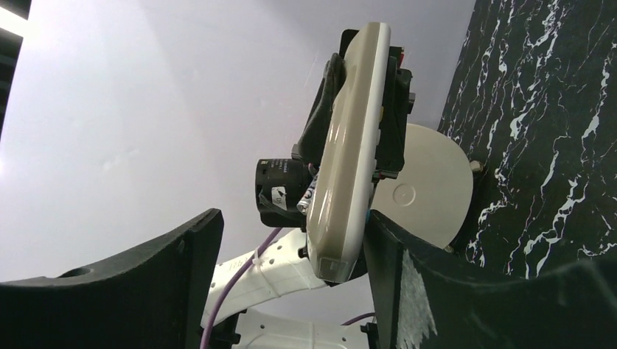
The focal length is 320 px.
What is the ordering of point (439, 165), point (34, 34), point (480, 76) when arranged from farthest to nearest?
point (34, 34), point (480, 76), point (439, 165)

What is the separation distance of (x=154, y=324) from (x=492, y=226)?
52.0 centimetres

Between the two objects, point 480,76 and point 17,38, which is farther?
point 17,38

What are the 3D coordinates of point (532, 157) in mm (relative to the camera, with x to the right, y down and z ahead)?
(316, -24, 448)

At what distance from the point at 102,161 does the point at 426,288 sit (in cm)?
81.3

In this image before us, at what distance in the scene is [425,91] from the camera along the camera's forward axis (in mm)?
763

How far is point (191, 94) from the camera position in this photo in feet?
2.352

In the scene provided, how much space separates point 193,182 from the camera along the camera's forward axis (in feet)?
2.423

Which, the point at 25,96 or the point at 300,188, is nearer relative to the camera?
the point at 300,188

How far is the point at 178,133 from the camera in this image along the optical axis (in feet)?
2.375

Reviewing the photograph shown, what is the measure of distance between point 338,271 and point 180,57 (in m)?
0.722

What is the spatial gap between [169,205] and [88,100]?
0.290 meters

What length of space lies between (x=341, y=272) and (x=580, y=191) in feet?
1.281

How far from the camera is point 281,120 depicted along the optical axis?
74.1 centimetres

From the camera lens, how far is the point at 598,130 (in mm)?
365

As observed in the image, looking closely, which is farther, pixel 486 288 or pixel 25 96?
pixel 25 96

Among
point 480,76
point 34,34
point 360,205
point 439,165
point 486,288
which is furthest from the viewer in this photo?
point 34,34

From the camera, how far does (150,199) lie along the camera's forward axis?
2.409 feet

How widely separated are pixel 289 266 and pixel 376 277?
0.823ft

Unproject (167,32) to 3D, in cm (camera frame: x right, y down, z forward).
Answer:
(-30.9, -31.3, 69.8)

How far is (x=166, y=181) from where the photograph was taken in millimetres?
733

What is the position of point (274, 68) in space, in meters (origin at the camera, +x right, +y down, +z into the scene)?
(-0.077, -0.240, 0.727)

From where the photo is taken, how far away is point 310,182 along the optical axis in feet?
1.037
